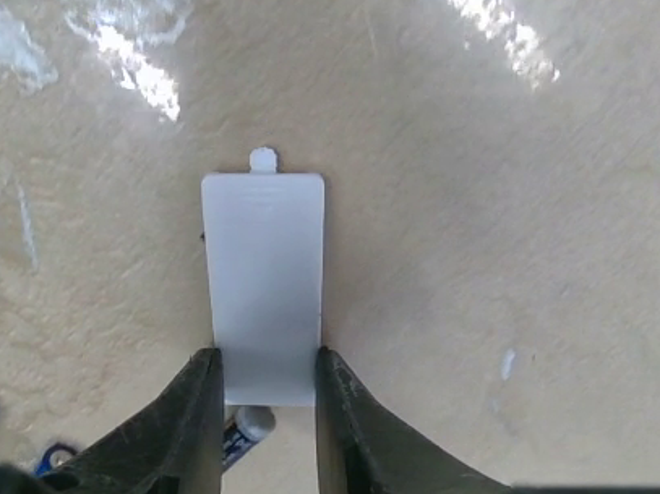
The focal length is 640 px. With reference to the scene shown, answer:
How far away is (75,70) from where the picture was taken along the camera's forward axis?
0.374 ft

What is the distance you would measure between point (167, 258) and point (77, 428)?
61mm

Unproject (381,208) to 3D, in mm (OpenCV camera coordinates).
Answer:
(10, -8, 132)

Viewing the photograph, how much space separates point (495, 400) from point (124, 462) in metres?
0.108

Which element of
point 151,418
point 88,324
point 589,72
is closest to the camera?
point 151,418

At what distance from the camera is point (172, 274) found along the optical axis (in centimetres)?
13.8

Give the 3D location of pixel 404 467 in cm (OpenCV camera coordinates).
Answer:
(0.9, 2.8, 7.9)

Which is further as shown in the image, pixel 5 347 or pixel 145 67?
pixel 5 347

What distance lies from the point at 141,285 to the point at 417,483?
86 mm

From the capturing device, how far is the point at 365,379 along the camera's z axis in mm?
156

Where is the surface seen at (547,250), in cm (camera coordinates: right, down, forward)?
(4.6, 0.1, 13.9)

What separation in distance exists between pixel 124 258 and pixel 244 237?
0.028 meters

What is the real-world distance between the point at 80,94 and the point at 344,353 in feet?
0.266

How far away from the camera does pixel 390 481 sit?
0.237ft

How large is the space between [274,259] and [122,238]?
3.3 centimetres

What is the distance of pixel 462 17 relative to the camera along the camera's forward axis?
114 mm

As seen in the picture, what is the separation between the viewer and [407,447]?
0.288 feet

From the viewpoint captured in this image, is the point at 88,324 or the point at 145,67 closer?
the point at 145,67

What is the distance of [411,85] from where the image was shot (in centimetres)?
11.9

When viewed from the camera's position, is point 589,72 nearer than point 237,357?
Yes

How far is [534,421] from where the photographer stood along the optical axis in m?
0.166

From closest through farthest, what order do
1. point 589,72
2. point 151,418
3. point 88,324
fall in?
point 151,418
point 589,72
point 88,324

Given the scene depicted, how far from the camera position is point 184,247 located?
13.4cm
